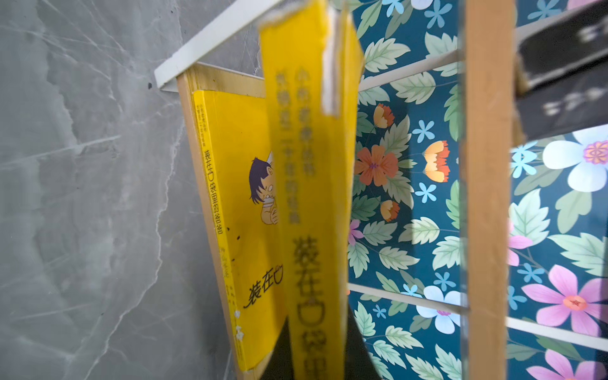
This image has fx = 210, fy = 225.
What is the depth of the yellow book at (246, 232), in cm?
16.5
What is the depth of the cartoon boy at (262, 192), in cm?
17.4
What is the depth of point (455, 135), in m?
0.323
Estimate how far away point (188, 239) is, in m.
0.183
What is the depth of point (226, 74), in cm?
17.3
